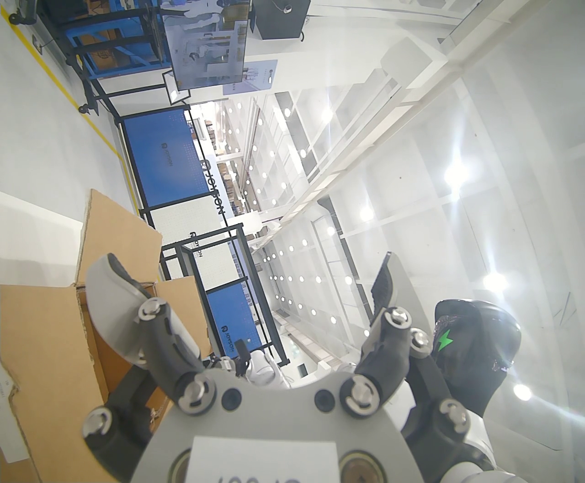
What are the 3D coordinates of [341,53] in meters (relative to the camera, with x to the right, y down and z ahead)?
(1.037, -3.207, 3.499)

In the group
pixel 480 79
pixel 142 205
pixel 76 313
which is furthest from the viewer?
pixel 480 79

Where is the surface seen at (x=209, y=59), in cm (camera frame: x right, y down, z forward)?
(-74.5, -196.7, 221.2)

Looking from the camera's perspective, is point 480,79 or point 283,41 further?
point 480,79

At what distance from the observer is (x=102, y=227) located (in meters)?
0.28

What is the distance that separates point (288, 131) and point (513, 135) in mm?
4565

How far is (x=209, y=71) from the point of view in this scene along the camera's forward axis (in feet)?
7.69

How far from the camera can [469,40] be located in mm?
3515

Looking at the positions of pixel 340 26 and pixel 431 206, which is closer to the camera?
pixel 340 26

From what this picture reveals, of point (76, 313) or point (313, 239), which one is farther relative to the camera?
point (313, 239)

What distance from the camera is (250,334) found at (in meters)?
3.29

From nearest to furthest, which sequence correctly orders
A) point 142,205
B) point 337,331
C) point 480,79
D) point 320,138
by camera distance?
1. point 142,205
2. point 480,79
3. point 320,138
4. point 337,331

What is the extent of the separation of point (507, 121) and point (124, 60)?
19.370 feet

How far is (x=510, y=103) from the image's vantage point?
3417mm

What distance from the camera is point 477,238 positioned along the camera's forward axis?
3947mm

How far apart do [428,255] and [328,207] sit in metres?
2.89

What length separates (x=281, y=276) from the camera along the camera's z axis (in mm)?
7284

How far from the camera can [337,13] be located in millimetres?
3159

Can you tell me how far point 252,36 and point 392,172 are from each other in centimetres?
386.3

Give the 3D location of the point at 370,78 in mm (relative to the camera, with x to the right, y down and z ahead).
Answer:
(1899, -3492, 4404)

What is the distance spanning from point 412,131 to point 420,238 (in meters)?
2.38

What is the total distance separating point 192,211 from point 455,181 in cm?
488.9

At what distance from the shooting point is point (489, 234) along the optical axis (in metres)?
3.81
